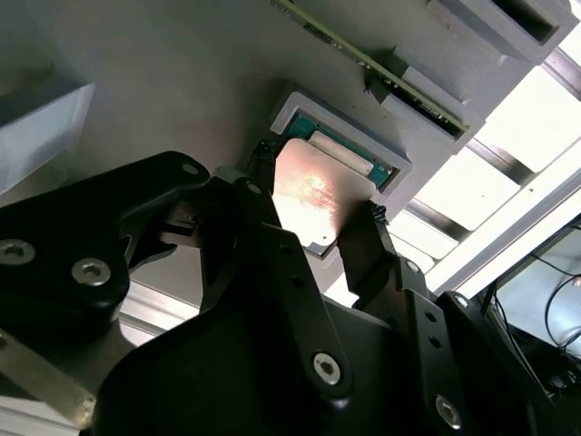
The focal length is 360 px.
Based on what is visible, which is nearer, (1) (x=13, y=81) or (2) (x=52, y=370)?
(2) (x=52, y=370)

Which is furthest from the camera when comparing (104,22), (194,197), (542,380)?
(542,380)

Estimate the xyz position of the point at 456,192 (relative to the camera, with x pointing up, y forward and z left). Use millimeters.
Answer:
(12, 173, -80)

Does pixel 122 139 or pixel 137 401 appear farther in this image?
pixel 122 139

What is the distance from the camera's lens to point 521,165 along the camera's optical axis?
0.165 m

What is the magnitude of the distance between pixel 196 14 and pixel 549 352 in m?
1.861

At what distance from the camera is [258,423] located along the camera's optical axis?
5.7 cm

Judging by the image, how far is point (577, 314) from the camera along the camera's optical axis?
123.2cm

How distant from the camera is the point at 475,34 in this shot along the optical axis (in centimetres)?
12.6

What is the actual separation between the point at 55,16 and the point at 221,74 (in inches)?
2.40

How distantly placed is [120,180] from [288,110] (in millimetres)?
67

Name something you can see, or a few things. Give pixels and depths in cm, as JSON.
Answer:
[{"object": "cpu", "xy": [313, 195], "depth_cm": 14.7}]

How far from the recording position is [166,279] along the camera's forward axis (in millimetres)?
199

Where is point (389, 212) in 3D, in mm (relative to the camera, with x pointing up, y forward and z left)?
(2, 171, -48)

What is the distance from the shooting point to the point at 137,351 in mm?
61

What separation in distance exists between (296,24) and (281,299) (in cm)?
10.1

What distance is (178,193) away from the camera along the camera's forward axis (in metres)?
0.098

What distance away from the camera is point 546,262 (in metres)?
1.099
